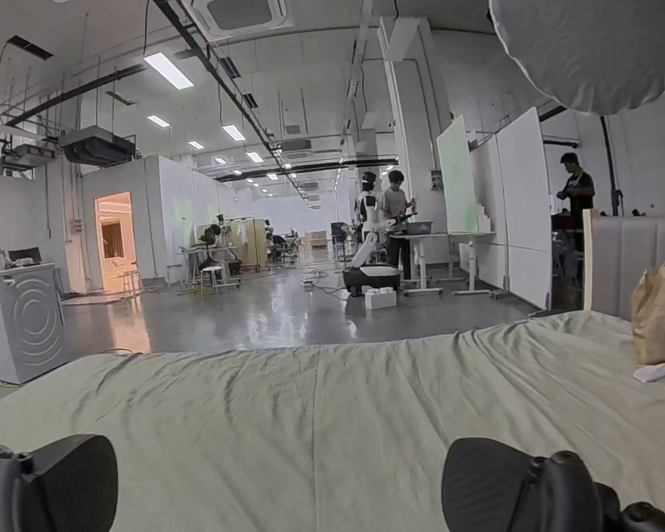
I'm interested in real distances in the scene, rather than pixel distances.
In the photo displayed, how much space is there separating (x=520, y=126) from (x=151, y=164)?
688.2 centimetres

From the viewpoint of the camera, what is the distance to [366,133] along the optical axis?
7.31m

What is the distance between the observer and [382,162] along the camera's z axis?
7.18 meters

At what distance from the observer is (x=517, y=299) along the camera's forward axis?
3.37 meters

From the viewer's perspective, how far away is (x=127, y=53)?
13.565ft

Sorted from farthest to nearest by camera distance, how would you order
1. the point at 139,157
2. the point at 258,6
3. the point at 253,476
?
the point at 139,157
the point at 258,6
the point at 253,476

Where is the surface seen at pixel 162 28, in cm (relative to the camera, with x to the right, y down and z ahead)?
(-237.3, -364.2, 371.5)

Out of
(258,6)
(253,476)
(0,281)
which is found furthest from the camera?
(258,6)

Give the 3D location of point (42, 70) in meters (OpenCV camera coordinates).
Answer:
(-5.293, -3.934, 3.912)

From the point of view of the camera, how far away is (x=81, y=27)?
11.155ft

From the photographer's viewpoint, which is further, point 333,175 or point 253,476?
point 333,175

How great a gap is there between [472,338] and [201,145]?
817.3 cm

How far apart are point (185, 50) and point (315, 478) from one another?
202.49 inches

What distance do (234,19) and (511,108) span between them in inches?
271.59

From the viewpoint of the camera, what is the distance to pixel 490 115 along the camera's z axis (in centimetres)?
680.6

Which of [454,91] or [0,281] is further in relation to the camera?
[454,91]

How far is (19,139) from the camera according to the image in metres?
4.44

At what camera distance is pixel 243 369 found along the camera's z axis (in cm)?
86.8

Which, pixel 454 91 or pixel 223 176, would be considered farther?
pixel 223 176

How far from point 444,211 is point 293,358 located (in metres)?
5.41

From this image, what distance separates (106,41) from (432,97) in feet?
19.30

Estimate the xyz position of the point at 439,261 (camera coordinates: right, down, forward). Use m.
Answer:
(1.794, -0.089, 5.438)

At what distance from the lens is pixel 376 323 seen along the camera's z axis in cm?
306.6
